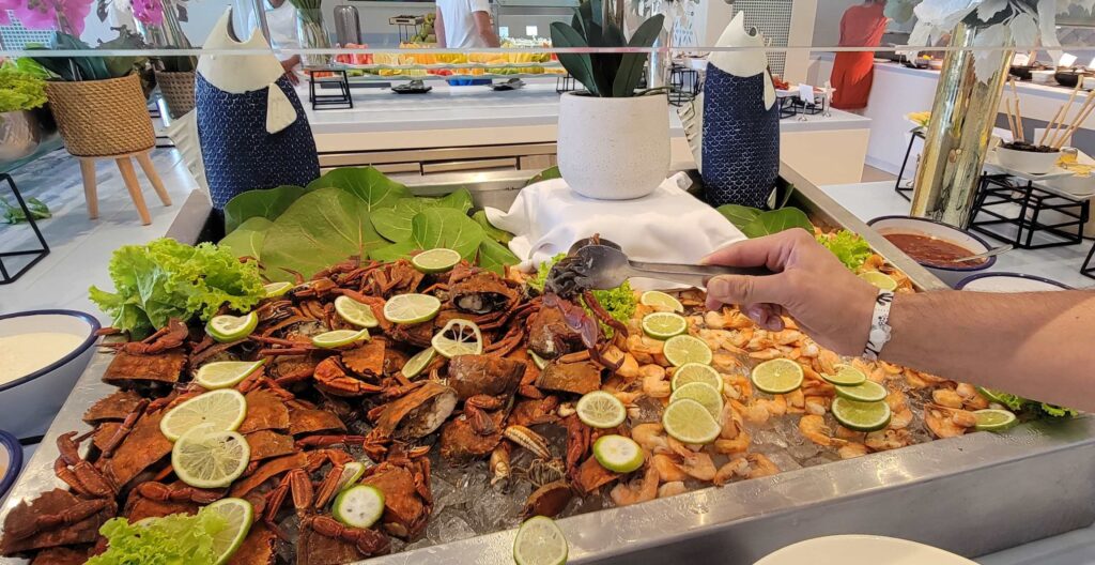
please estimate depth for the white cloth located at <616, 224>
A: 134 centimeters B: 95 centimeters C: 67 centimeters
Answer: B
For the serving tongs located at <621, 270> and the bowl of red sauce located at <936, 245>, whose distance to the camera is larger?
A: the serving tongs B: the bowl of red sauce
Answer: B
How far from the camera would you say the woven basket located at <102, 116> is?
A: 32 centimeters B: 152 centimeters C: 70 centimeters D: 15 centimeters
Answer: B
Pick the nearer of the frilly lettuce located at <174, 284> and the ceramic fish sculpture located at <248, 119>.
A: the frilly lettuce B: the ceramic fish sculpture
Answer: A
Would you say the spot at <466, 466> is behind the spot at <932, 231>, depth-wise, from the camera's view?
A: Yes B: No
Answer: B
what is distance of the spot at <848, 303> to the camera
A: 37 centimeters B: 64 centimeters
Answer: B
